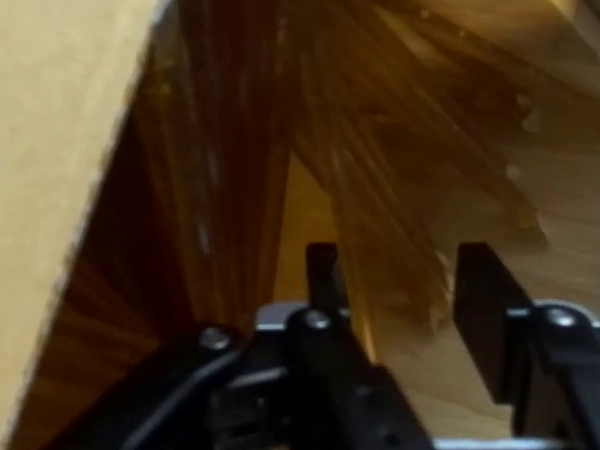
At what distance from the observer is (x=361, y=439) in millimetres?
89

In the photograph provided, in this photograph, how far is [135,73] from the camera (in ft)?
0.307

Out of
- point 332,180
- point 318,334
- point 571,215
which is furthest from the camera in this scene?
point 571,215

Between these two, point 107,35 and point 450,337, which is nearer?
point 107,35

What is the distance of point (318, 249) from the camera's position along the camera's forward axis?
16.1 cm

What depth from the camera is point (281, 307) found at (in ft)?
0.470

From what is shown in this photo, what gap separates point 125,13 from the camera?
95 mm

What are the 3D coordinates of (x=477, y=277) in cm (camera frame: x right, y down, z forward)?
(3.9, 1.1, 15.6)

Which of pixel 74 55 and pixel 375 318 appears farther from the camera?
pixel 375 318

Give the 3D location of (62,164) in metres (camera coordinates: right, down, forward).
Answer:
(-0.032, -0.008, 0.093)

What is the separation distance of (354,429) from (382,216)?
0.326ft

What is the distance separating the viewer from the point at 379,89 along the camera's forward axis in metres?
0.174

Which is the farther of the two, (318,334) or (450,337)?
(450,337)

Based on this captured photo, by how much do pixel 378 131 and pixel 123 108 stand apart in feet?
0.333

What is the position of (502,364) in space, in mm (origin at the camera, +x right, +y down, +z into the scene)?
(40, 28, 141)

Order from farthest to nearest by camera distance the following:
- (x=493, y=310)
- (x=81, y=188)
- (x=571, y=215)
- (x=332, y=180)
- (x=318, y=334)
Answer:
(x=571, y=215) > (x=332, y=180) > (x=493, y=310) > (x=318, y=334) > (x=81, y=188)

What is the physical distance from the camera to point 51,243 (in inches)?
3.61

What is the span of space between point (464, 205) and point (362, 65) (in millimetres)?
66

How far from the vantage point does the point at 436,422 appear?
8.35 inches

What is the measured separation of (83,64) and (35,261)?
0.028 metres

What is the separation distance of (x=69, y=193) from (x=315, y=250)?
3.07 inches

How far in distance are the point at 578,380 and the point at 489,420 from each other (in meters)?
0.112

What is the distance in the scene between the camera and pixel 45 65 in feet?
0.319
